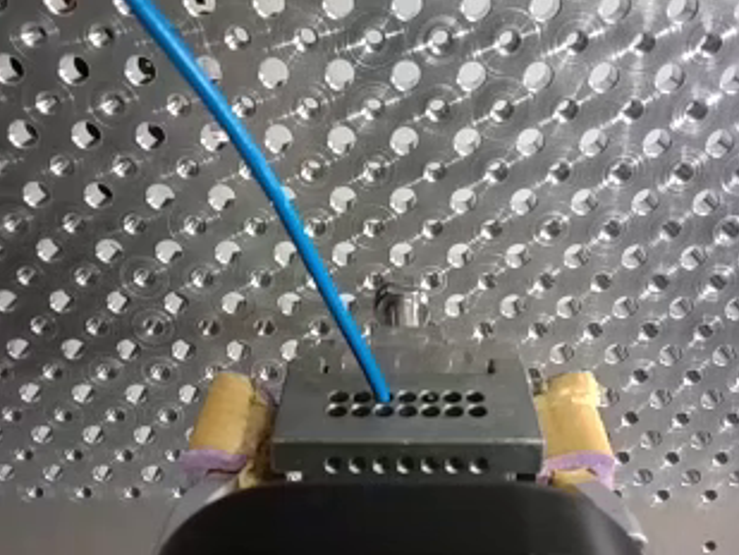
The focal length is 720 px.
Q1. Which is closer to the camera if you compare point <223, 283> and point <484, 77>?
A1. point <484, 77>

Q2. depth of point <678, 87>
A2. 21.9 centimetres

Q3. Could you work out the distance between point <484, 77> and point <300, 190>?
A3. 6.8 centimetres

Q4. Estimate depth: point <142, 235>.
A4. 24.5 centimetres

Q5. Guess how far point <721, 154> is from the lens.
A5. 22.9 centimetres

